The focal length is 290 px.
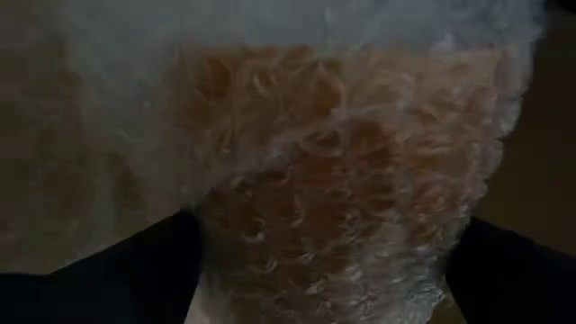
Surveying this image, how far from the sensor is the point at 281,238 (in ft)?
0.249

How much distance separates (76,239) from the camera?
104 millimetres

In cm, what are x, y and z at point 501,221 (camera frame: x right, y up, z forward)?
(14.1, -3.9, 19.0)

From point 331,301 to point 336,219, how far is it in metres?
0.026

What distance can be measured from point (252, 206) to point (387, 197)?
0.112 feet

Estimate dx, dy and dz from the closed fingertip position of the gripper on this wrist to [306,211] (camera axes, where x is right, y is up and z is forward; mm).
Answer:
(-6, 6, -35)

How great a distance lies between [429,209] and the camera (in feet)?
0.246

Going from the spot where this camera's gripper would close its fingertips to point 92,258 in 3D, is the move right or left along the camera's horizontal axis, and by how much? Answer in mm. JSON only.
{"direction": "left", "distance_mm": 53}

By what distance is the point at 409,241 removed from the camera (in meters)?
0.077

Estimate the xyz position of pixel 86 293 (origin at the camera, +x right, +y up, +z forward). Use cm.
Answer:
(-3.4, -2.2, 4.8)

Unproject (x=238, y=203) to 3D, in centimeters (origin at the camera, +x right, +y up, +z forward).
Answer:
(-1.3, -1.1, 7.6)

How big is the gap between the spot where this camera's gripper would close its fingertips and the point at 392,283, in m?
0.037

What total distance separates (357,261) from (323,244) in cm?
1.1

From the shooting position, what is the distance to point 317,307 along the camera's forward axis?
82 millimetres

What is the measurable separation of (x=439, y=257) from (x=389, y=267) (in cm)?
1.6

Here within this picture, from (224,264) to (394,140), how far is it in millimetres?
56

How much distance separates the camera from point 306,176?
72 mm

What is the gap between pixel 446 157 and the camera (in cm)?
7.1

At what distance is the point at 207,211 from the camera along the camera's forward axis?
80 mm

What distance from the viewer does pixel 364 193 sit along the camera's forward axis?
2.84 inches
